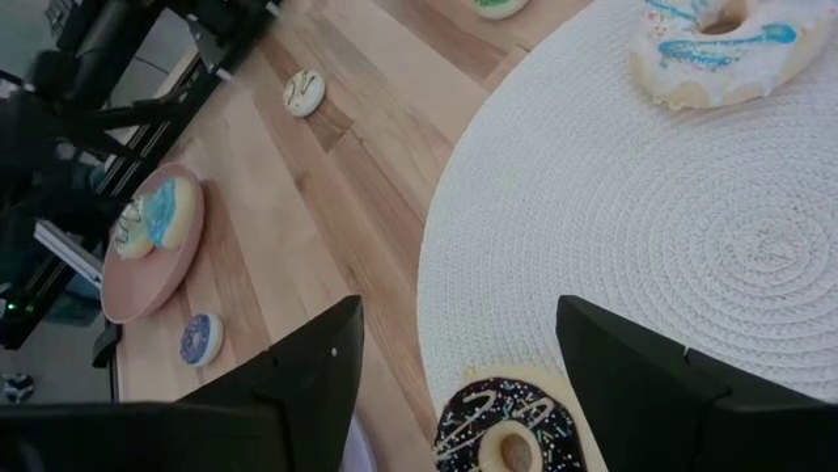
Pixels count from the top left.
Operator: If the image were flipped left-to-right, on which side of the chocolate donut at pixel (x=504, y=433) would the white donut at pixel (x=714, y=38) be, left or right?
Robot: left
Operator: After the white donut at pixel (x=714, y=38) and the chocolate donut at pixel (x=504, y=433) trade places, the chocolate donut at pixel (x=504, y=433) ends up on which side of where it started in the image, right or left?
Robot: right
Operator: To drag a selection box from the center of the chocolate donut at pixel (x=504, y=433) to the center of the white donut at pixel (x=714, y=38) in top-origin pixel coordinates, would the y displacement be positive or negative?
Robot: negative
